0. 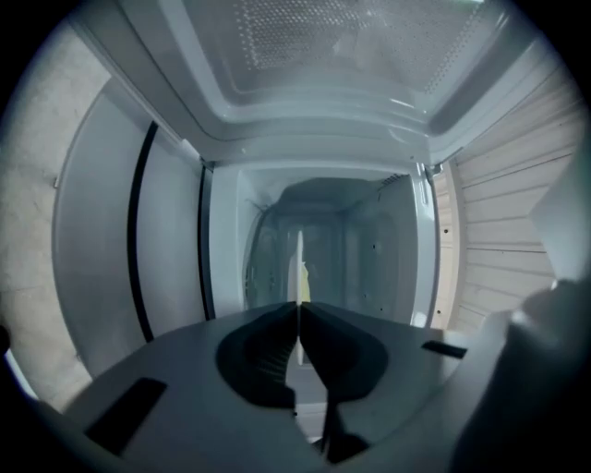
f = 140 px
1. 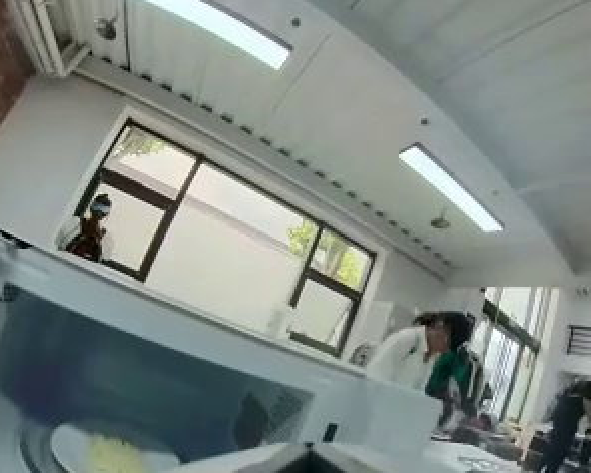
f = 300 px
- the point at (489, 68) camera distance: 143.7 centimeters
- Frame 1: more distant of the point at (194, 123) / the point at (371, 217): The point at (371, 217)
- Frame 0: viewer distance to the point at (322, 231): 33.8 centimeters
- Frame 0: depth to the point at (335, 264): 33.4 centimeters
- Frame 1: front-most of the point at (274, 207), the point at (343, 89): The point at (343, 89)
